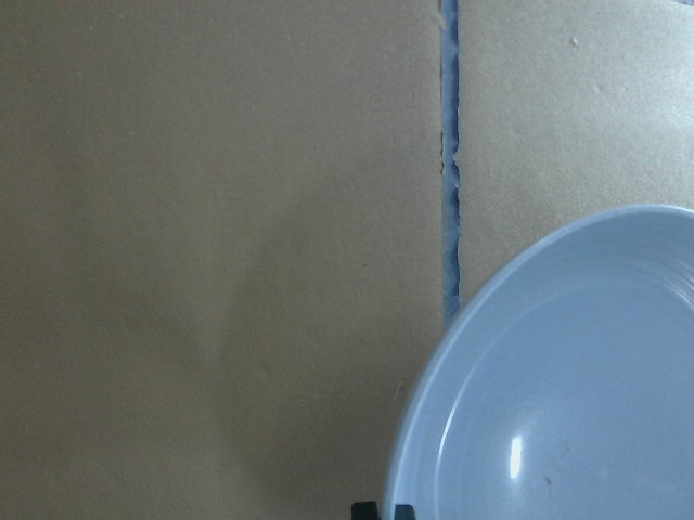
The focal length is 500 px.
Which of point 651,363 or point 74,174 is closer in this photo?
point 74,174

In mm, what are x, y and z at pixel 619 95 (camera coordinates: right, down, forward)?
(148, -91, 273)

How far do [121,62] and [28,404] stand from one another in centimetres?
11.3

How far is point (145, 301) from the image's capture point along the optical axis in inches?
6.71

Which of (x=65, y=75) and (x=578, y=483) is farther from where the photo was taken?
(x=578, y=483)

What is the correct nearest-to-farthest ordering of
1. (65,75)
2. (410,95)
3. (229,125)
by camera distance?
(65,75) < (229,125) < (410,95)

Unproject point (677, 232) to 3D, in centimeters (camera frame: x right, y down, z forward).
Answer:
(13.6, -1.3, 20.7)

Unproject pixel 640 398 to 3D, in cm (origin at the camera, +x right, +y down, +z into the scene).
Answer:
(11.4, 5.3, 19.6)

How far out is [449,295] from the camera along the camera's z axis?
0.223m

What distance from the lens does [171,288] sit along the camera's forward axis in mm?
174

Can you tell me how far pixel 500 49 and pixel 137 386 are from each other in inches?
8.29

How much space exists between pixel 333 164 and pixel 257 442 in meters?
0.110

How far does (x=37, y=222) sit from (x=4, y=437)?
6.7cm

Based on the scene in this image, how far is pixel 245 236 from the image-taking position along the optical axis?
0.606 feet

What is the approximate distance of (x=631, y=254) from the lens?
195 millimetres

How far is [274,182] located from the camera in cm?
18.9

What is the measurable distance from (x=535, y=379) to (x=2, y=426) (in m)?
0.179

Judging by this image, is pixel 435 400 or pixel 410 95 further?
pixel 410 95

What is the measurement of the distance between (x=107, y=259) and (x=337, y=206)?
0.280ft

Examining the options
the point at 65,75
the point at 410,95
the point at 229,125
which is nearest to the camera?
the point at 65,75

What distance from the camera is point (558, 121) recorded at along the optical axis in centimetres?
25.3

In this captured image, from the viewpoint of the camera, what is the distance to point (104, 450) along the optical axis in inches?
6.56

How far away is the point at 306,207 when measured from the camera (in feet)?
0.638
